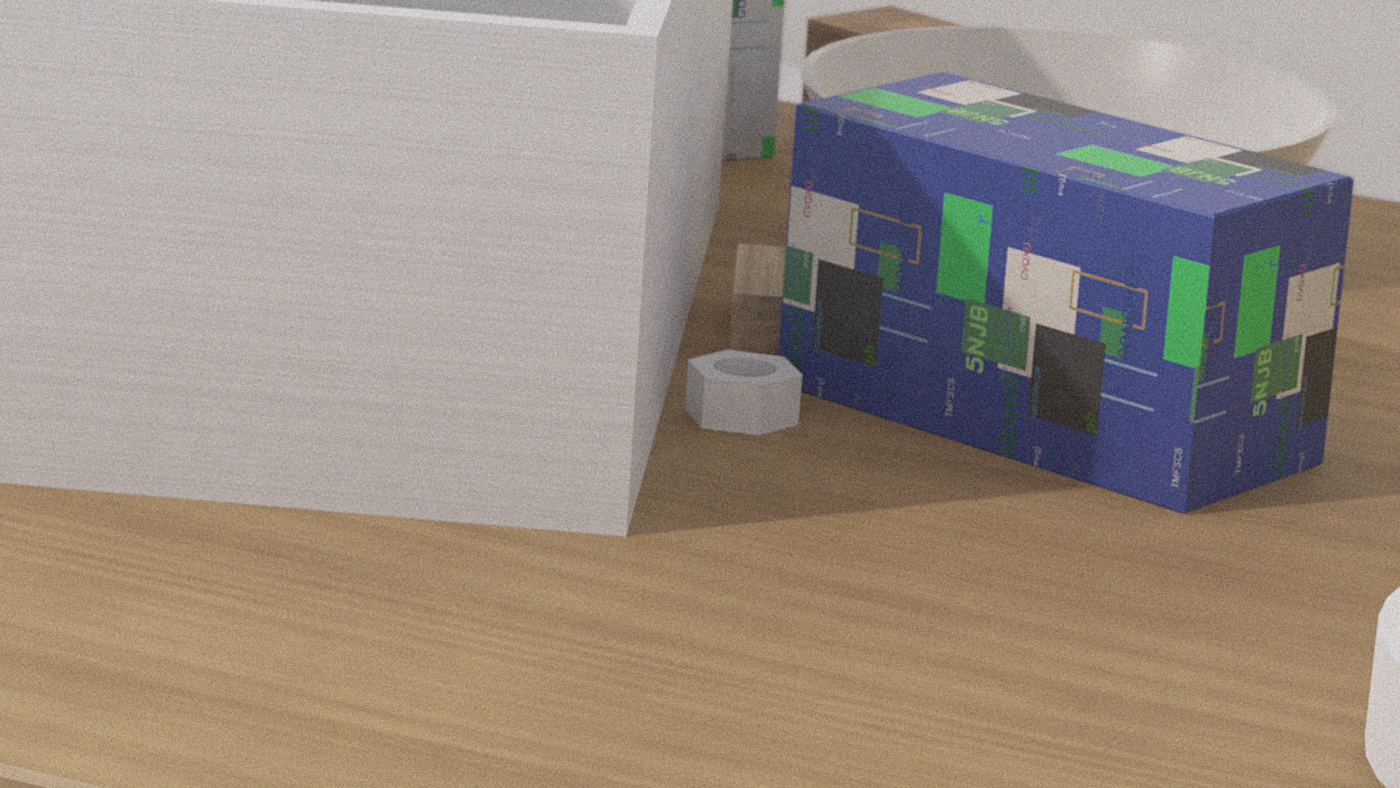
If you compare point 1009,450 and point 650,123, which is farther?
point 1009,450

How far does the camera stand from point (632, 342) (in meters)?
1.060

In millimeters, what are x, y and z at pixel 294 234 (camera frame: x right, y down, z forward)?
(-93, -37, 1058)

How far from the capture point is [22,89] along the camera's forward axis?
1053 millimetres

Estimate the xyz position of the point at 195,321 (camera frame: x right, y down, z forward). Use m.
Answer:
(-0.117, -0.017, 1.067)

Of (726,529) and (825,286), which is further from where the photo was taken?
(825,286)

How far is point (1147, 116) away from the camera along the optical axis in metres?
1.396

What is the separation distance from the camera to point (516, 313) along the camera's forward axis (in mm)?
1060

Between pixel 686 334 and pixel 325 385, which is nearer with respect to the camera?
pixel 325 385

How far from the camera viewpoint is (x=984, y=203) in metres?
1.137

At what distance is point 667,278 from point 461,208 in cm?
10.6

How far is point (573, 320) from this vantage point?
41.71 inches

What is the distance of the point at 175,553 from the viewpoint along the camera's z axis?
104.3cm

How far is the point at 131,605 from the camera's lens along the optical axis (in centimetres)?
101.0

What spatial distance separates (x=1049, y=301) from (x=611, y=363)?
127 millimetres

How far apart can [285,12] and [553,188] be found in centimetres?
7.3

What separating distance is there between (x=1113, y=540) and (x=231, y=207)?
224mm

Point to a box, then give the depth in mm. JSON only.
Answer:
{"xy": [1065, 286], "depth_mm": 1125}
